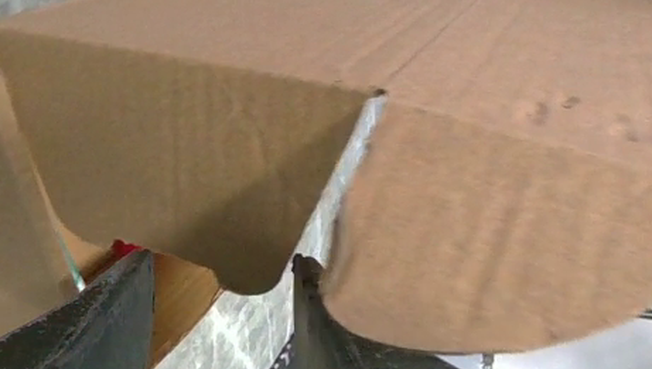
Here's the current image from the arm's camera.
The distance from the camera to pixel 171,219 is 131 mm.
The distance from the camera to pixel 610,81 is 127 mm.
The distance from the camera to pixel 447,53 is 129 mm.
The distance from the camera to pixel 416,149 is 98 mm.
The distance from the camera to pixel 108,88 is 119 mm.
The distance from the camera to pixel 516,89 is 114 mm.
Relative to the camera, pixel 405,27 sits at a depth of 145 mm.
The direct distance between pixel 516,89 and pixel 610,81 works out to 25 mm.
